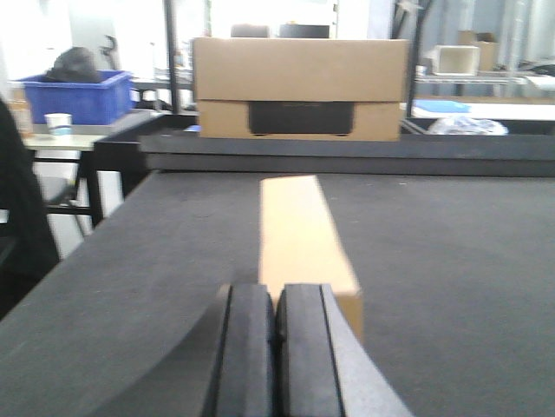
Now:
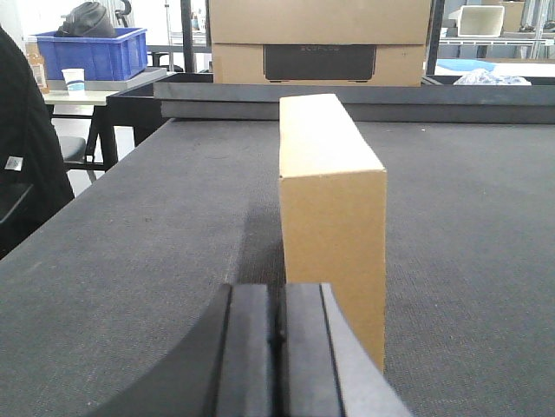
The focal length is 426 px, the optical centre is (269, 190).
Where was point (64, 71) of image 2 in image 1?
[50, 116]
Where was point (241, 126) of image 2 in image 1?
[226, 179]
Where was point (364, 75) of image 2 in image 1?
[345, 129]
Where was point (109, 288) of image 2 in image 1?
[93, 374]
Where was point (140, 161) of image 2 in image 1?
[126, 220]
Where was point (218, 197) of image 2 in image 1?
[202, 263]
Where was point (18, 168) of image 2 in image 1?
[4, 220]
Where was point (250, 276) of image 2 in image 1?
hidden
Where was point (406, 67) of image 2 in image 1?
[384, 121]
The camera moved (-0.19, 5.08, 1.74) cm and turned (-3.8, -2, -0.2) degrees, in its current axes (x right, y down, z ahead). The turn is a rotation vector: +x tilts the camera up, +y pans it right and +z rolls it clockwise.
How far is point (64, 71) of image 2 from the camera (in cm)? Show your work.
Same point in image 1: (50, 116)
Lens distortion: small
Corrected for the turn = (50, 116) rotated by (3.8, 2, 0.2) degrees = (66, 87)
Shift in y = 87 - 71 = 16 px
Pixels from centre = 87 - 190 = -103 px
Depth = (focal length * move down - pixels from centre * move ahead) / shift = (426 * 5.08 - (-103) * 1.74) / 16 = (2164.08 - (-179.22)) / 16 = 2343.3 / 16 = 146.5 cm
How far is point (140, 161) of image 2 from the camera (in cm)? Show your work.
Same point in image 1: (126, 220)
Lens distortion: small
Corrected for the turn = (126, 220) rotated by (3.8, 2, 0.2) degrees = (143, 191)
Shift in y = 191 - 161 = 30 px
Pixels from centre = 191 - 190 = 1 px
Depth = (focal length * move down - pixels from centre * move ahead) / shift = (426 * 5.08 - 1 * 1.74) / 30 = (2164.08 - 1.74) / 30 = 2162.34 / 30 = 72.1 cm
